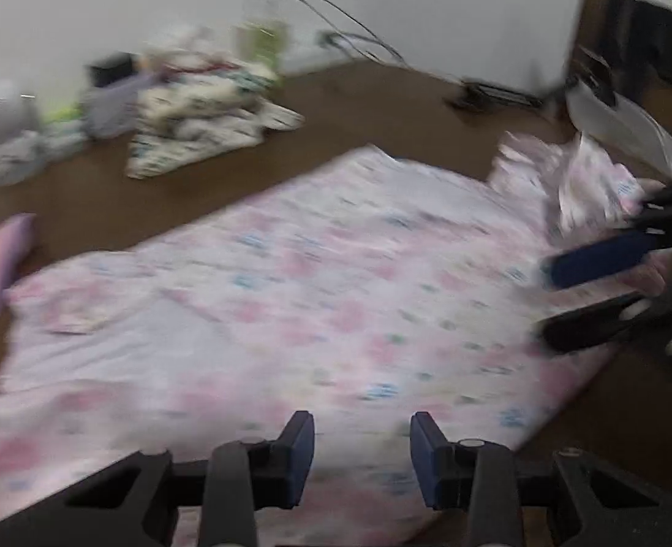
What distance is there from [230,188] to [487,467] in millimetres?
332

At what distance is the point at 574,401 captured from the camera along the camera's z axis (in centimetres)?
19.5

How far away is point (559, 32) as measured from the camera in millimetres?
1037

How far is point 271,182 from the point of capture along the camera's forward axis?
374 mm

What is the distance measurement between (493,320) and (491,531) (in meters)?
0.182

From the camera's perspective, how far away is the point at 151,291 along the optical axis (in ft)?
0.847

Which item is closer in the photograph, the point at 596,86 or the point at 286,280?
the point at 286,280

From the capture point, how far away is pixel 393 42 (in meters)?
0.777

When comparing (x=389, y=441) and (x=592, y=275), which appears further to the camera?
(x=592, y=275)

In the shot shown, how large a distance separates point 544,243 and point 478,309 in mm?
84

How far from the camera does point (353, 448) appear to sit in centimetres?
18.4

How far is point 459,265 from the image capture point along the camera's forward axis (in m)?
0.256

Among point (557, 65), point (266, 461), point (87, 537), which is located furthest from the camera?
point (557, 65)

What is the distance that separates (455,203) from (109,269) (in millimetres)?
230

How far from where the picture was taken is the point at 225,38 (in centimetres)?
60.1

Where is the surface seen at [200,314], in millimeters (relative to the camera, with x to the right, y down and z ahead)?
(-76, 22, 247)

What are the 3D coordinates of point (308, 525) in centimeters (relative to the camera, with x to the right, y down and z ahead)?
(-1.2, 9.6, 15.6)

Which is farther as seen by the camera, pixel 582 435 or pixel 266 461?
pixel 582 435

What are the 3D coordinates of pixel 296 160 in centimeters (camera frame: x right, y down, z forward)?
(-3.7, -10.3, 40.5)

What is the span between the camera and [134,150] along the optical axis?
1.525 feet

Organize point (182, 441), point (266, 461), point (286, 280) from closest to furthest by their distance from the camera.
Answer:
point (266, 461) < point (182, 441) < point (286, 280)

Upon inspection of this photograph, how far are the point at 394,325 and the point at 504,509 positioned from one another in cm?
16.2

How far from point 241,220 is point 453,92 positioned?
37.6 centimetres
